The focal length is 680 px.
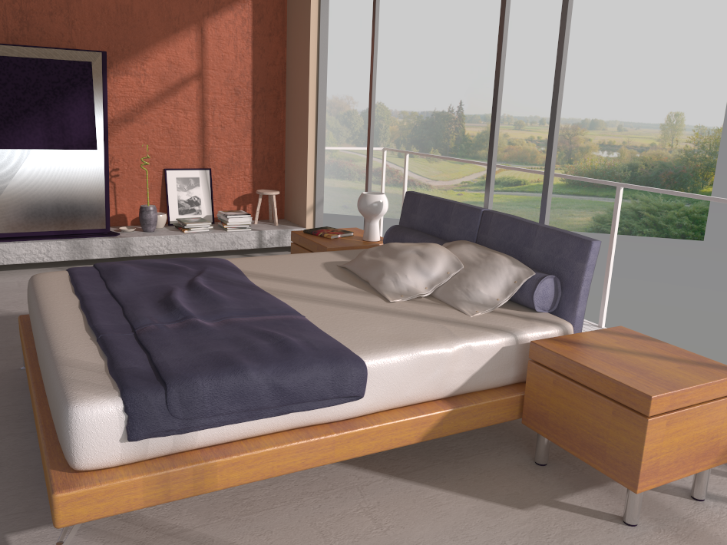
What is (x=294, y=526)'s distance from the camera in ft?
8.19

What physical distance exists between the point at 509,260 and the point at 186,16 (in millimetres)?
4520

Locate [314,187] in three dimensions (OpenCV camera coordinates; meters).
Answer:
(-0.49, -0.85, 6.85)

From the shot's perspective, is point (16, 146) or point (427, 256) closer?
point (427, 256)

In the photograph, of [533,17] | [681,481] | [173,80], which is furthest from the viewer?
[533,17]

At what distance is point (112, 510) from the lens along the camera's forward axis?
7.26 feet

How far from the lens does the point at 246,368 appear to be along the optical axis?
239 centimetres

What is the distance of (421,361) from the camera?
9.07 feet

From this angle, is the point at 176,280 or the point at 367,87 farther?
the point at 367,87

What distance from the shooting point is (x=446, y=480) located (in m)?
2.85

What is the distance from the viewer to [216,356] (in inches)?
97.6

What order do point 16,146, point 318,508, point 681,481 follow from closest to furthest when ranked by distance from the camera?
point 318,508
point 681,481
point 16,146

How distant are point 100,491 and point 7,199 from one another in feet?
14.0

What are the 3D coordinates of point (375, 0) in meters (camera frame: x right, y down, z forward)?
(0.10, -2.25, 5.63)

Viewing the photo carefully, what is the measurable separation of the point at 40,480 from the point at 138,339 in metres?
0.70

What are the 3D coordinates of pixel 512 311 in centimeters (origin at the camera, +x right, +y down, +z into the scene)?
(72, 19, 329)

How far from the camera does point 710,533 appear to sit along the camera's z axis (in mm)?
2555

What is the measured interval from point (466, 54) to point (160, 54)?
1746 centimetres

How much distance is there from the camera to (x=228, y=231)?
6.57 meters

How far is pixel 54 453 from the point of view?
2.35 meters

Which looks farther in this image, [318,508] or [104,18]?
[104,18]

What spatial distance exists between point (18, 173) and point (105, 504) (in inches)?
170

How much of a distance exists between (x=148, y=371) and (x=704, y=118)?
22.8m
